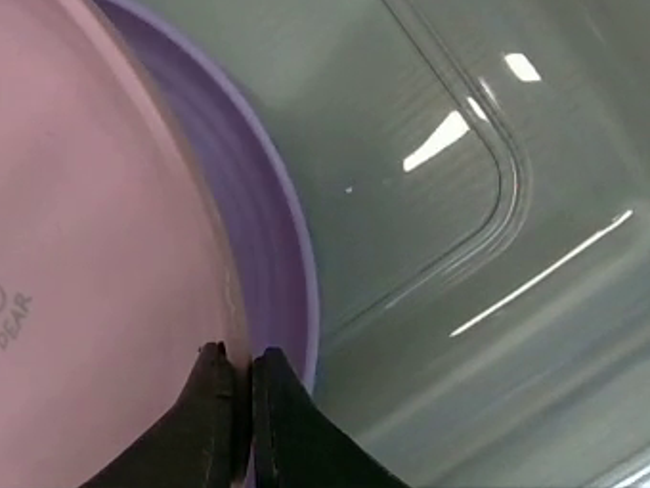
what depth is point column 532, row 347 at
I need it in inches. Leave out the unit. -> 10.2
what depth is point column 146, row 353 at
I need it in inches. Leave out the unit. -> 6.1
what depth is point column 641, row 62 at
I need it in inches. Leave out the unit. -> 9.9
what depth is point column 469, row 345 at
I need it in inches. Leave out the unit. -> 10.3
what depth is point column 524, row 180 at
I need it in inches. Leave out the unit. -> 10.1
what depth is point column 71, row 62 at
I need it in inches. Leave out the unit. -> 5.5
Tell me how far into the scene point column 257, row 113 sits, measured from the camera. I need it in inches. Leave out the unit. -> 10.2
